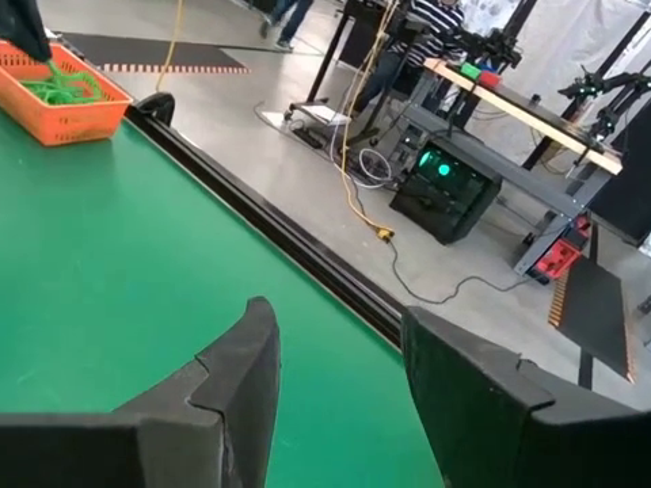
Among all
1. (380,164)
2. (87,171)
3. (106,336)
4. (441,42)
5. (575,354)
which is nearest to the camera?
(106,336)

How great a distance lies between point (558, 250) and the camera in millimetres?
2798

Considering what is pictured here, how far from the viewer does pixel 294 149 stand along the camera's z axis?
3004mm

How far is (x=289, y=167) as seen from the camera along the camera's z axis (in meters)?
2.752

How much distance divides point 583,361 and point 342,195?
158.0cm

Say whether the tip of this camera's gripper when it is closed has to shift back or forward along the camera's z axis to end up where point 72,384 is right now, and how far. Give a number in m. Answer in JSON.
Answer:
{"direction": "forward", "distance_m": 0.181}

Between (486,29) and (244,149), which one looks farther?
(486,29)

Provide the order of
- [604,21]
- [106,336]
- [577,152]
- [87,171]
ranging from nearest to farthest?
1. [106,336]
2. [87,171]
3. [577,152]
4. [604,21]

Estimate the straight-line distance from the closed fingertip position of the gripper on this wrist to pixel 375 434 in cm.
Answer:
29.5

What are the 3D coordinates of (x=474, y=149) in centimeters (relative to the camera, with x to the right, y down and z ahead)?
(88.6, -56.4, 267.5)

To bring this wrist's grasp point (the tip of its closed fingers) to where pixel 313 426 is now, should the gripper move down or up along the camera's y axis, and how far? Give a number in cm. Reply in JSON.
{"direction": "down", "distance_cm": 12.6}

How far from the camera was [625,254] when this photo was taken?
13.653 feet

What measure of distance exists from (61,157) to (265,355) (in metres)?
0.500

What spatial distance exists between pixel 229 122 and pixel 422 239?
1.470 meters

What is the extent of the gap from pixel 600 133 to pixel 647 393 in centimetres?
150.2

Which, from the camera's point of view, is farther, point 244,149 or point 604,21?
point 604,21

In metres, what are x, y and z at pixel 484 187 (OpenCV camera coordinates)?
(0.948, -0.335, 2.671)

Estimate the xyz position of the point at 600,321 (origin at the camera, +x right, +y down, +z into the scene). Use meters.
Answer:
(1.684, 0.480, 2.759)

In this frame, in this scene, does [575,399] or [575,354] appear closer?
[575,399]

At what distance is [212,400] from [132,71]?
10.916 ft

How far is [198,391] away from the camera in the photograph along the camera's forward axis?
0.062 metres

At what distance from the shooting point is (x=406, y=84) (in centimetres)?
316.8

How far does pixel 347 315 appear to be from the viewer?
0.474 metres

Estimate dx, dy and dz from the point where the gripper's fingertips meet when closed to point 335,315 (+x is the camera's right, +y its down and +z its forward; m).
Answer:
(0.005, 0.056, 0.357)

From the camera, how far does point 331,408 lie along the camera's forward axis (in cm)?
36.8

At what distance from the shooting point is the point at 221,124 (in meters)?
2.867

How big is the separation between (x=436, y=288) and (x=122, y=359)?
211.9cm
